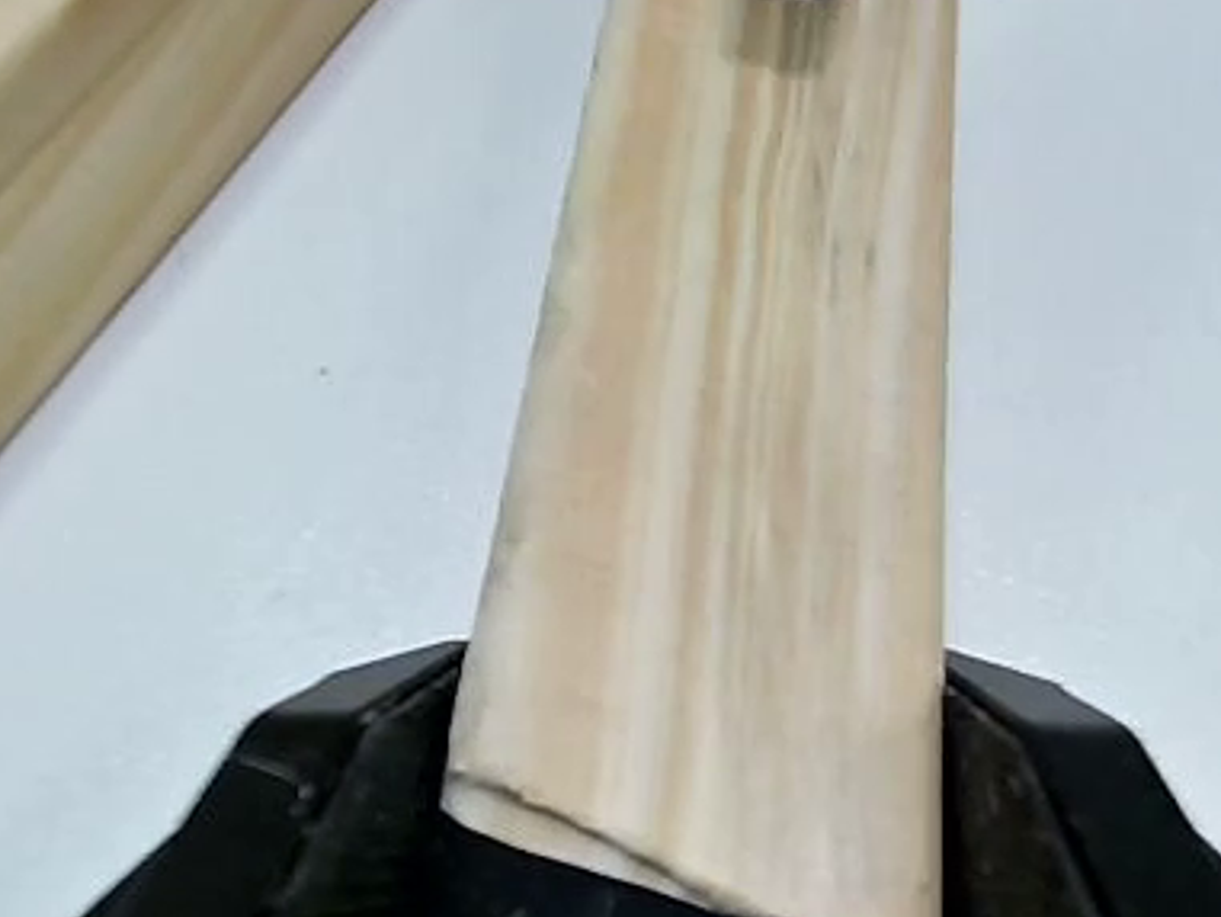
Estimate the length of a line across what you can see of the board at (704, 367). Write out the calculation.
True size: about 4.1 cm
Endpoints: (534, 363), (944, 373)
Size in the image = sqrt((944 - 534)^2 + (373 - 363)^2) = 410 px
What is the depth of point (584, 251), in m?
0.097
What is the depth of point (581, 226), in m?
0.098
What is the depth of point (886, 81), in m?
0.107
